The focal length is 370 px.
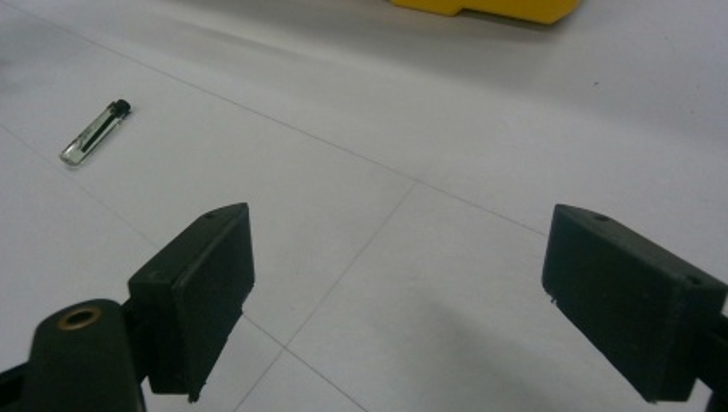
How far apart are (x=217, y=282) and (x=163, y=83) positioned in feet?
0.773

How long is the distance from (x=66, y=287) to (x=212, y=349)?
0.135 meters

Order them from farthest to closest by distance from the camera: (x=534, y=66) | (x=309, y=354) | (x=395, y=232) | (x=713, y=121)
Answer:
(x=534, y=66)
(x=713, y=121)
(x=395, y=232)
(x=309, y=354)

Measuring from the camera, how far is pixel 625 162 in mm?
175

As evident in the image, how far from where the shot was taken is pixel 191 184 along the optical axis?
194mm

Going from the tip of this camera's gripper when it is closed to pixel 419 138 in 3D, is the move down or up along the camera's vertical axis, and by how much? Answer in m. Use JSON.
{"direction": "up", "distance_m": 0.042}

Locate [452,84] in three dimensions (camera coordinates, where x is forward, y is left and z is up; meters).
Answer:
(0.222, -0.053, 0.072)

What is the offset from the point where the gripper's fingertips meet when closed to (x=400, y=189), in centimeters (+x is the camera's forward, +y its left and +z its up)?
(6.5, -0.9, 1.4)

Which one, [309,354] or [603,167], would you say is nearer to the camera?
[309,354]

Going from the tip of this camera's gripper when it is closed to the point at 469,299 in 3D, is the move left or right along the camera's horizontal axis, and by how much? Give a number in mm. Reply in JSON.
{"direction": "right", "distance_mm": 32}

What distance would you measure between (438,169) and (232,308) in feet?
0.416

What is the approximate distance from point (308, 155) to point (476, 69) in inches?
4.66

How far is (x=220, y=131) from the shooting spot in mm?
219

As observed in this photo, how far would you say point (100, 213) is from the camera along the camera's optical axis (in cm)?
18.8

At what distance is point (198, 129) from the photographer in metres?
0.222

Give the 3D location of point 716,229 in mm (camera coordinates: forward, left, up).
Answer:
(150, -143, -10)

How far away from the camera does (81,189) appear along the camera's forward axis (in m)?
0.200

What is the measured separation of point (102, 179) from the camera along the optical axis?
204mm

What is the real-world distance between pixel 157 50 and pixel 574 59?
0.297 metres

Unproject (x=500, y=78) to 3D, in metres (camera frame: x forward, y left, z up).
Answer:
(0.221, -0.082, 0.076)

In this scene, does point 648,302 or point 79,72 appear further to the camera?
point 79,72

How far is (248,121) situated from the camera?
0.222 metres

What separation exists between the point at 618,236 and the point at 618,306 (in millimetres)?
14

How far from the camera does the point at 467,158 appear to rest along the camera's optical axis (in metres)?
0.185

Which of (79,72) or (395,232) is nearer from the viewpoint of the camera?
(395,232)

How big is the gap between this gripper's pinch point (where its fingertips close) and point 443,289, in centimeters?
4.7

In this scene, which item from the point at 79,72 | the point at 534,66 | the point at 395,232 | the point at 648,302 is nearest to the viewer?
the point at 648,302
